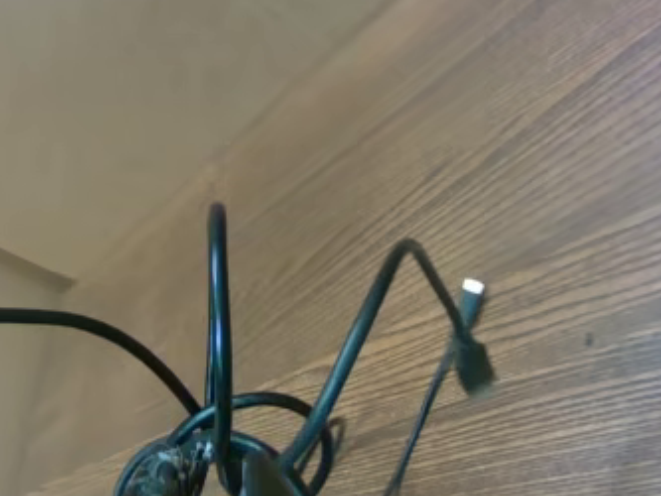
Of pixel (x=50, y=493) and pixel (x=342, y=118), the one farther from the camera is pixel (x=50, y=493).
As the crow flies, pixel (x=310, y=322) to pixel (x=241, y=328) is 11.1 cm.
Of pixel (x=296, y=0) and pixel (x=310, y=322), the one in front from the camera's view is pixel (x=310, y=322).
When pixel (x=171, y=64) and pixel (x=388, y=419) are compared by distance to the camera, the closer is pixel (x=388, y=419).
